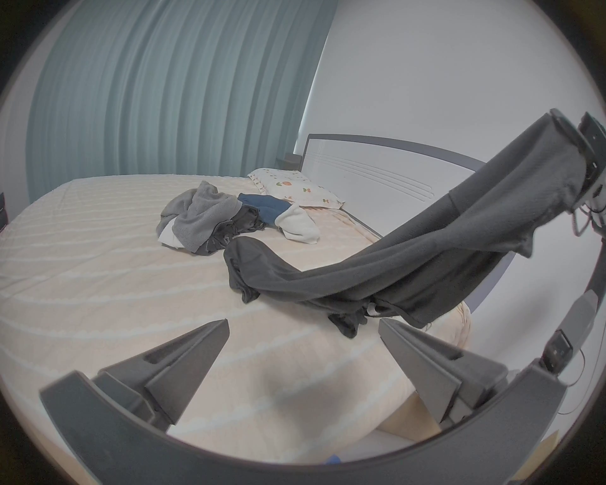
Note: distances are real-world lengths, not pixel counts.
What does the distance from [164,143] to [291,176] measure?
1164 millimetres

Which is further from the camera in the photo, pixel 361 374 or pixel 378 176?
pixel 378 176

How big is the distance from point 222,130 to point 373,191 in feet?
4.415

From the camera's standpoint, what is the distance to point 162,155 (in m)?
1.047

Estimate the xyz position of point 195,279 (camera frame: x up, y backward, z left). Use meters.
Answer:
(-0.078, -0.297, 0.219)

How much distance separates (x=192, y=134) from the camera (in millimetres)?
1083

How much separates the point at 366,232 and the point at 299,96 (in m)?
1.516

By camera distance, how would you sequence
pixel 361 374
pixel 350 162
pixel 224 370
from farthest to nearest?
pixel 350 162
pixel 361 374
pixel 224 370

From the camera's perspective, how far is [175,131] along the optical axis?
99.9 centimetres

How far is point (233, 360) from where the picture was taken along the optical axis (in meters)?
0.194

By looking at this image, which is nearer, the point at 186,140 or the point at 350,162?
the point at 350,162

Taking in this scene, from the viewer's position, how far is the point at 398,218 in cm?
62.5

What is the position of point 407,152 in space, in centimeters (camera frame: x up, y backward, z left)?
(37.2, -55.3, -43.9)

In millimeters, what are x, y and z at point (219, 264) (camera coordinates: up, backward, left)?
(-51, -359, 193)

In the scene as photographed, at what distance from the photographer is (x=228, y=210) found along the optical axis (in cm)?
41.3

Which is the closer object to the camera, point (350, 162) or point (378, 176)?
point (378, 176)

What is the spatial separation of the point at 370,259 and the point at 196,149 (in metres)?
1.641

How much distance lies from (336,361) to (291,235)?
381 mm

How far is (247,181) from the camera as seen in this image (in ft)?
3.638

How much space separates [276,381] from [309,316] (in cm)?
13.3

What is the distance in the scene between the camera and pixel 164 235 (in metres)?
0.339

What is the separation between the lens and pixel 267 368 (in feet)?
0.644

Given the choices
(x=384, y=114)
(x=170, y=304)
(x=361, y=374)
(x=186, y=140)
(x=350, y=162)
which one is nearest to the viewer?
(x=361, y=374)
